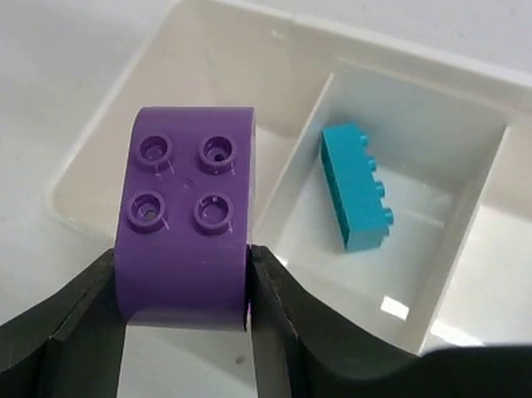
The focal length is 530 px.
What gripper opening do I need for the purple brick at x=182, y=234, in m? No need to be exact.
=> Looks like 0.03 meters.
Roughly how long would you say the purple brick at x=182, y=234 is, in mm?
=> Somewhere around 56 millimeters.
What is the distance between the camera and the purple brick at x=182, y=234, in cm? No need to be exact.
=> That's 12 centimeters.
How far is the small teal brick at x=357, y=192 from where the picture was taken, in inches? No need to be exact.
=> Roughly 11 inches from the viewpoint.
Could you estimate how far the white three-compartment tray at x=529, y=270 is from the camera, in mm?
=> Maybe 275 millimeters.
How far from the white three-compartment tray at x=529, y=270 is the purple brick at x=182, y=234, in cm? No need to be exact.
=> Looks like 23 centimeters.
